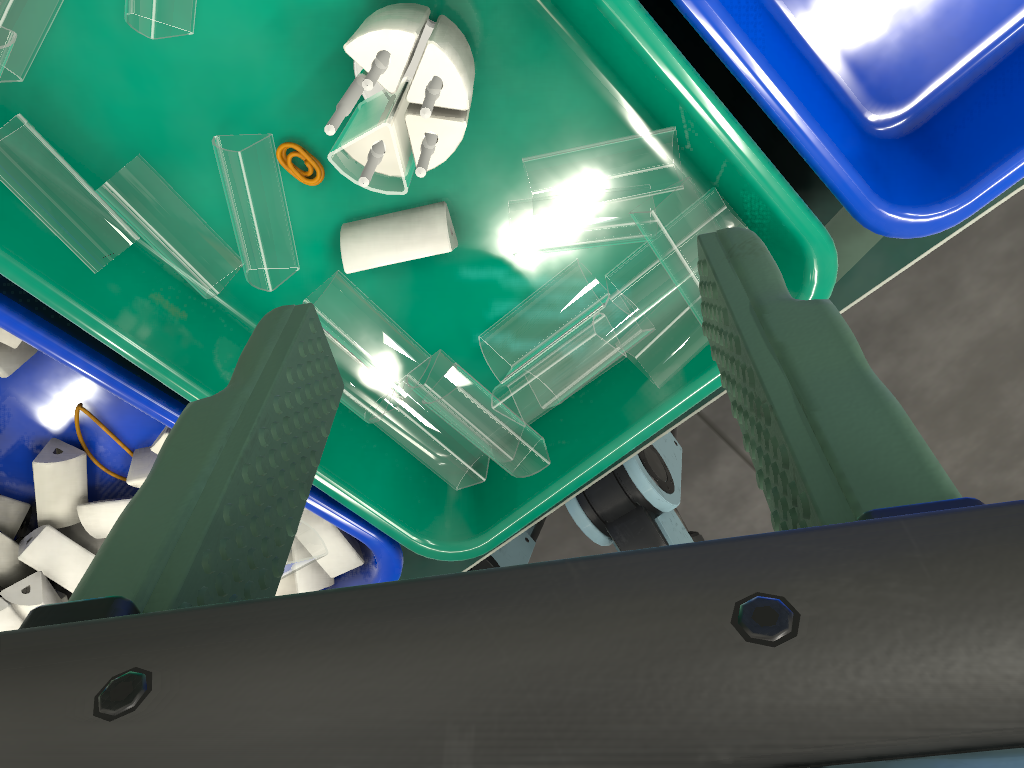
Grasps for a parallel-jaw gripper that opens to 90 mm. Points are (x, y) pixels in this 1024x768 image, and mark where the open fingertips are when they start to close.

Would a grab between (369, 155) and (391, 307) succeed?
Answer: No

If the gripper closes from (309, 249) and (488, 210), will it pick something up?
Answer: Yes

